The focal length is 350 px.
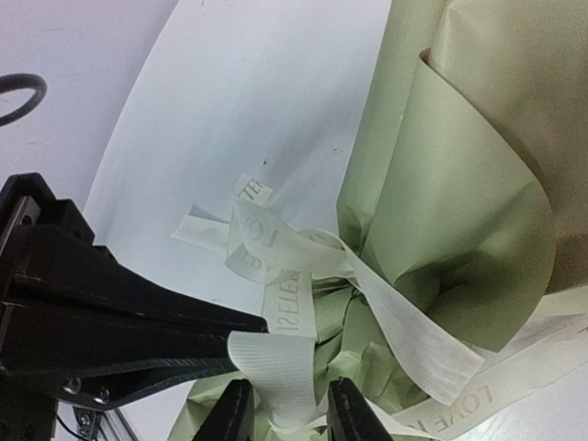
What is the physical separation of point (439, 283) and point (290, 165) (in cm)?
14.6

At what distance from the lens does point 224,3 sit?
1.224 ft

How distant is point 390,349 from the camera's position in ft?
0.434

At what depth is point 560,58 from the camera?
0.249 ft

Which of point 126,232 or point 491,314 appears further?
point 126,232

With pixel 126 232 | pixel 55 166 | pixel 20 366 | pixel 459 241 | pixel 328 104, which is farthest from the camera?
pixel 55 166

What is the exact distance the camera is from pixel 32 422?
85 mm

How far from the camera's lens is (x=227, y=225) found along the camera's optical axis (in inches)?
11.13

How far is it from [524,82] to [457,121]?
28 millimetres

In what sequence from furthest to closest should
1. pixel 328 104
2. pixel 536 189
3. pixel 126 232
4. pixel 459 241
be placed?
pixel 126 232
pixel 328 104
pixel 459 241
pixel 536 189

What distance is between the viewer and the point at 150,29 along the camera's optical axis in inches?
18.18

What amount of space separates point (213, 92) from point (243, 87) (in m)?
0.044

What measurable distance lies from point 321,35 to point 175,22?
1.000ft

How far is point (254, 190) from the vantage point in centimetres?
27.2

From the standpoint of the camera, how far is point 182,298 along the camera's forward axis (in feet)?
0.315

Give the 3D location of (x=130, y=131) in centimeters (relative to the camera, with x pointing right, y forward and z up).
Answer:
(-22.9, 43.9, 12.5)

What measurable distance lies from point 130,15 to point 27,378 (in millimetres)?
539

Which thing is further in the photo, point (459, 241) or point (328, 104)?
point (328, 104)

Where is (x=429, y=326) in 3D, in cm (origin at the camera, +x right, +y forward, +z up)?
(5.0, 11.8, -3.9)

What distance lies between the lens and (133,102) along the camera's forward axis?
459 mm

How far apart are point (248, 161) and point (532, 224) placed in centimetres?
22.2

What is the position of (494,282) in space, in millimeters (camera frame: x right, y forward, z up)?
(81, 123, -25)

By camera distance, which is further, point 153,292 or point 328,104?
point 328,104
